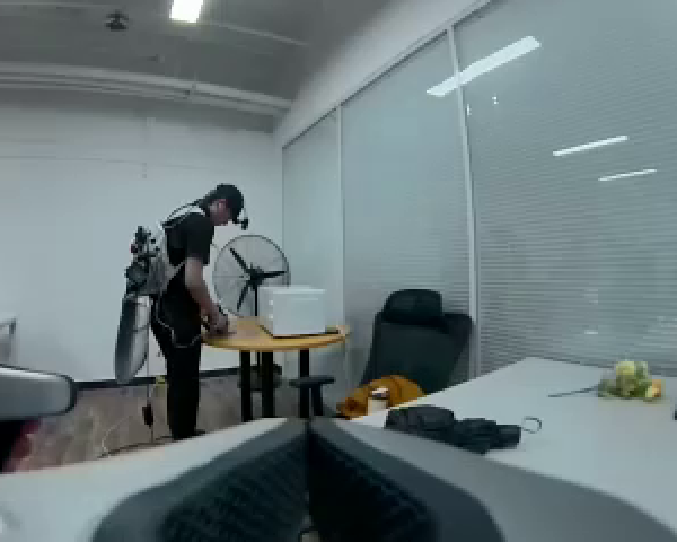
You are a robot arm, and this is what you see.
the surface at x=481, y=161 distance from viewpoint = 151cm
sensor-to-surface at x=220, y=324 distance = 178cm
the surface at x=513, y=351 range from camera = 144cm
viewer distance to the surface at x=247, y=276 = 306cm
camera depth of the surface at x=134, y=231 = 283cm
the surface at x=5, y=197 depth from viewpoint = 220cm
